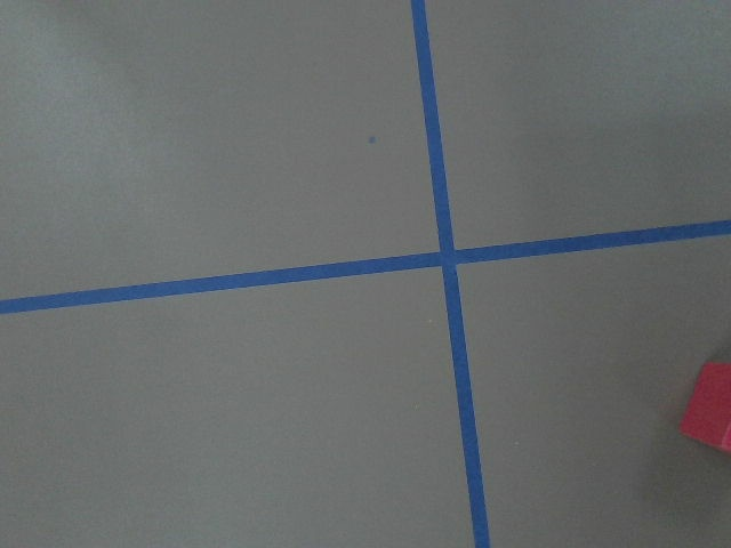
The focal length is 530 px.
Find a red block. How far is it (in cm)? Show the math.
Location: (711, 408)
Edge pixels: (705, 363), (705, 444)
Span in the image = 444 − 363 = 81 px
Real span ≈ 5.5 cm
Depth = focal length × real span / span in the image = 530 × 5.5 / 81 = 36.0 cm
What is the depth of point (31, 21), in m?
0.404
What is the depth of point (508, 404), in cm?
36.0
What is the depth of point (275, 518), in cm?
36.2
